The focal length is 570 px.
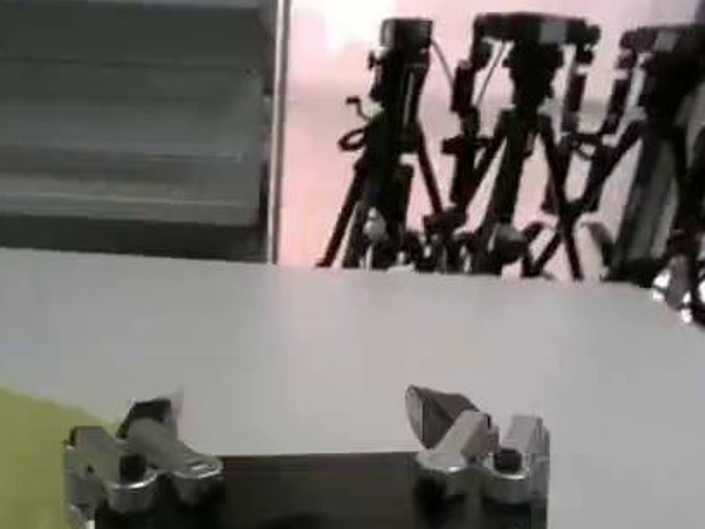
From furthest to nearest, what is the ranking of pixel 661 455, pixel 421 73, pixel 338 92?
pixel 338 92 > pixel 421 73 > pixel 661 455

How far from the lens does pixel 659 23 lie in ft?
5.129

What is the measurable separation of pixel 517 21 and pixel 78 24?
91.2 cm

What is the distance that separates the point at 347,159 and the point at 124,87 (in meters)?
0.568

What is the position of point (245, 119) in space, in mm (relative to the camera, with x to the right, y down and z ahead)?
(-249, -333, 1309)

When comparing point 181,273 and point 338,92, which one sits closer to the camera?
point 181,273

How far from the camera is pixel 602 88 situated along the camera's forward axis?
4.946 feet

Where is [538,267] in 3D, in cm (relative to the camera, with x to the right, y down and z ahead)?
(42.5, 0.9, 137.6)

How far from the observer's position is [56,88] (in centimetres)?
124.4

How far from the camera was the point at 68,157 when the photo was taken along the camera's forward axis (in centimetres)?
123.6

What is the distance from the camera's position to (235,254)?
4.500 feet

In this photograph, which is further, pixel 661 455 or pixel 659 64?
pixel 659 64

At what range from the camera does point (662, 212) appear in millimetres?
1246

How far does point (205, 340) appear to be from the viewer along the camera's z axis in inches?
16.77

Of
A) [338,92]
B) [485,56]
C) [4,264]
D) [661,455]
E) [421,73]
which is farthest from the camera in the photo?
[338,92]

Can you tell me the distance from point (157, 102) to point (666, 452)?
47.89 inches

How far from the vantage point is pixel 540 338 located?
0.491m

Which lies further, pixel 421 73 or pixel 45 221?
pixel 45 221

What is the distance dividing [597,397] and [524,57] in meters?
0.894

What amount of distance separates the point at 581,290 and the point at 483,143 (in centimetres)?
58.1

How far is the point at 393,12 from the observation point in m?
1.439

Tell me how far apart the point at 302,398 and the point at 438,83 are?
1.290 metres

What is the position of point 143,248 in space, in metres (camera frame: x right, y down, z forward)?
(-0.506, -0.038, 1.337)
